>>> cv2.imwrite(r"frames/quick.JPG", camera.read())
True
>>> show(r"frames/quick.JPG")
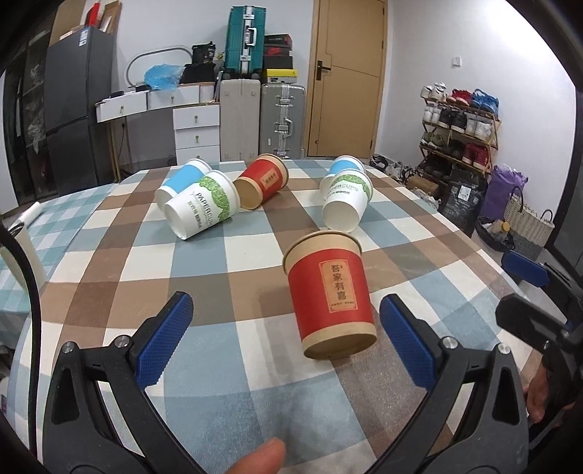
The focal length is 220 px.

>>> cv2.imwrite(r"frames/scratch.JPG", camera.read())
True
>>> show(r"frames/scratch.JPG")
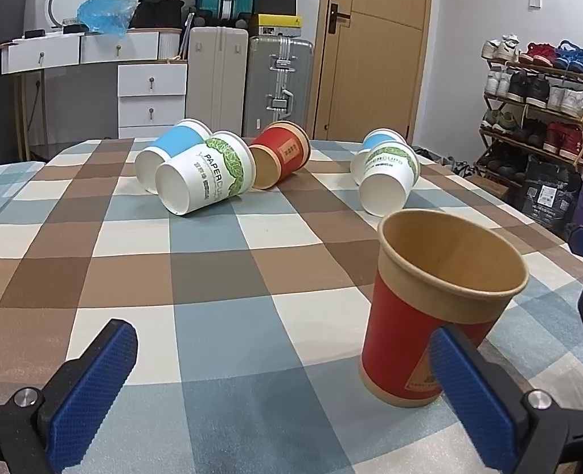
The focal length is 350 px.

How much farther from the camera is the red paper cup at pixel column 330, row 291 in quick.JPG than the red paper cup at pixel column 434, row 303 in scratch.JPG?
21 millimeters
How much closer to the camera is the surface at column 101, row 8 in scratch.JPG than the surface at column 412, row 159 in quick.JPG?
714 millimeters
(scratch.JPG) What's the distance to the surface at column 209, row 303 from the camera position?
Approx. 221 millimeters
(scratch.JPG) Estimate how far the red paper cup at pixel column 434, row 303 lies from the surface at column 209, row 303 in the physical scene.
Approx. 146 millimeters
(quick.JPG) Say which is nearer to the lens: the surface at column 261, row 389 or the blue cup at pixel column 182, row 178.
The surface at column 261, row 389
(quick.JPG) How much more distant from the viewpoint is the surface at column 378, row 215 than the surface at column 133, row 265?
Approx. 145 millimeters
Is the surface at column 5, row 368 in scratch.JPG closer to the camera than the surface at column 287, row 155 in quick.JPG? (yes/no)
Yes
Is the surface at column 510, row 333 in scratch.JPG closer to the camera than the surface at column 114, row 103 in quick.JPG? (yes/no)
Yes
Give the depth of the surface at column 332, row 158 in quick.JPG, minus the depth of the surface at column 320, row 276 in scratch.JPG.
2147 millimeters
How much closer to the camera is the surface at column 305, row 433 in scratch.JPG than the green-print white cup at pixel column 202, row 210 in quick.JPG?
113 millimeters
